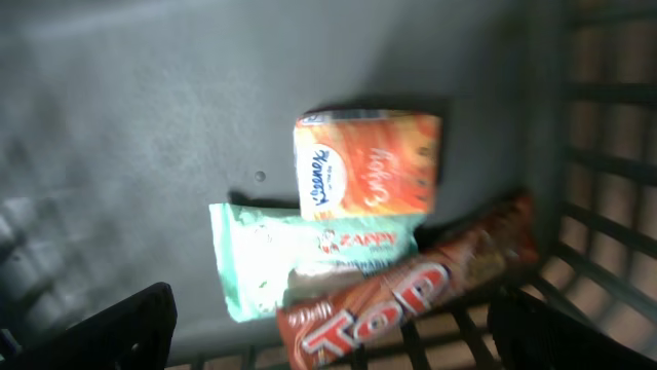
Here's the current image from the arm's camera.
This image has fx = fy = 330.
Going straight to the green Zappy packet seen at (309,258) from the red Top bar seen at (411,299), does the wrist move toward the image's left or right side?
Left
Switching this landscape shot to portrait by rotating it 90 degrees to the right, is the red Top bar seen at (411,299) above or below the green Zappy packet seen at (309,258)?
Below
